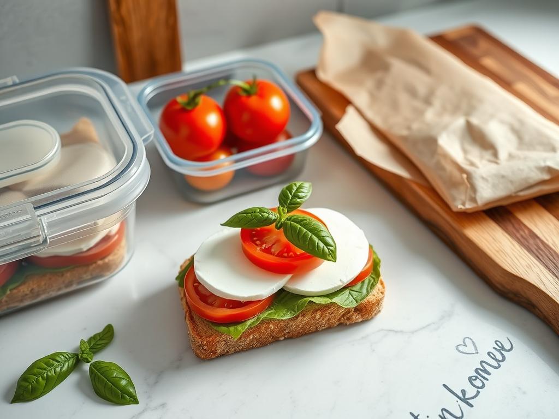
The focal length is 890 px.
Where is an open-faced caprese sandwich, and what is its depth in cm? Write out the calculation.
Pixel: (278, 276)
Opposite edges: (183, 306), (370, 247)
Size in the image = sqrt((370 - 183)^2 + (306 - 247)^2) = 196 px
Actual size ≈ 11.4 cm
Depth = focal length * actual size / size in the image = 890 * 11.4 / 196 = 51.8 cm
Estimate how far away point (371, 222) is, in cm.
60.4
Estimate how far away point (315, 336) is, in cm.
53.4
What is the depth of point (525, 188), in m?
0.58
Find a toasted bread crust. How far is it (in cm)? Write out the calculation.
Pixel: (276, 329)
Opposite edges: (190, 339), (381, 307)
Size in the image = sqrt((381 - 190)^2 + (339 - 307)^2) = 194 px
Actual size ≈ 11.4 cm
Depth = focal length * actual size / size in the image = 890 * 11.4 / 194 = 52.3 cm
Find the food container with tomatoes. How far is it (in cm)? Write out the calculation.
Pixel: (230, 128)
Opposite edges: (152, 123), (321, 131)
Size in the image = sqrt((321 - 152)^2 + (131 - 123)^2) = 169 px
Actual size ≈ 11.5 cm
Depth = focal length * actual size / size in the image = 890 * 11.5 / 169 = 60.6 cm
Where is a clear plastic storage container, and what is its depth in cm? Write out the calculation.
Pixel: (242, 162)
Opposite edges: (148, 115), (309, 147)
Size in the image = sqrt((309 - 148)^2 + (147 - 115)^2) = 164 px
Actual size ≈ 11.4 cm
Depth = focal length * actual size / size in the image = 890 * 11.4 / 164 = 61.9 cm
